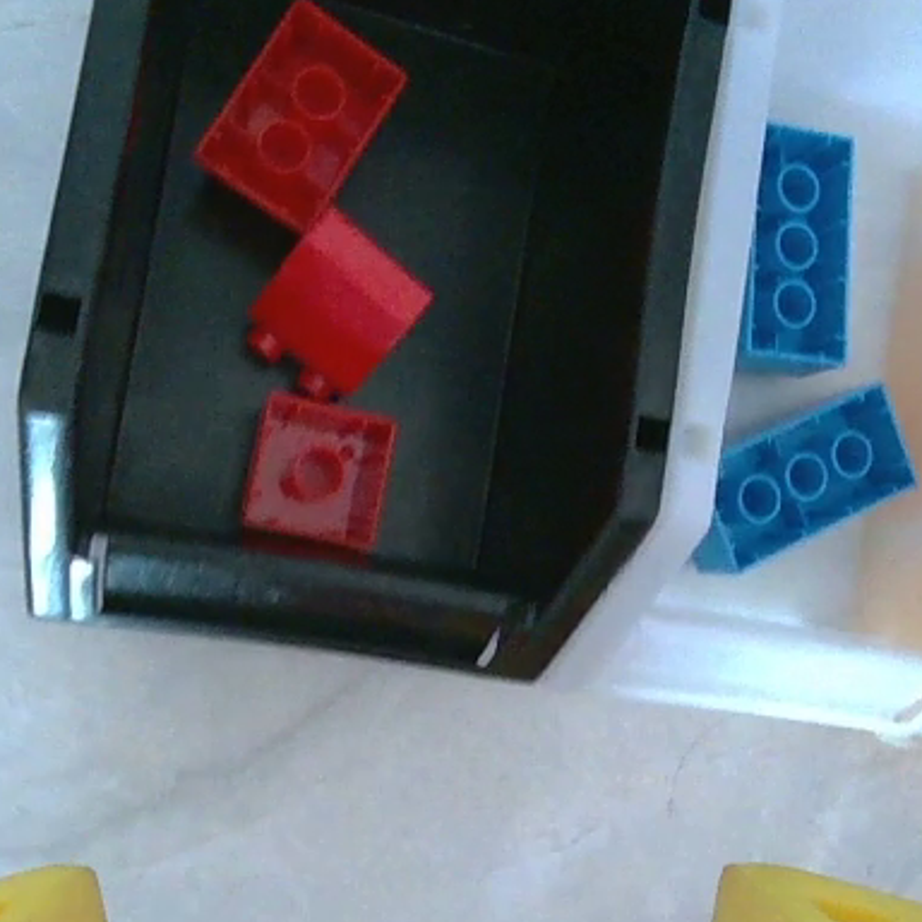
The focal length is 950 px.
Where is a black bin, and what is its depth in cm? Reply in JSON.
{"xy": [529, 176], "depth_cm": 26.1}
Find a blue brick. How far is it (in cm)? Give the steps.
Pixel: (812, 471)
Opposite edges: (766, 430), (816, 531)
Span in pixels = √((816 - 766)² + (531 - 430)²) = 113 px
Physical span ≈ 3.2 cm
Depth = focal length × physical span / span in pixels = 950 × 3.2 / 113 = 26.9 cm
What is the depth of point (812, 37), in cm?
23.5
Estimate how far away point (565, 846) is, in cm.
26.7
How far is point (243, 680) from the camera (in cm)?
24.6
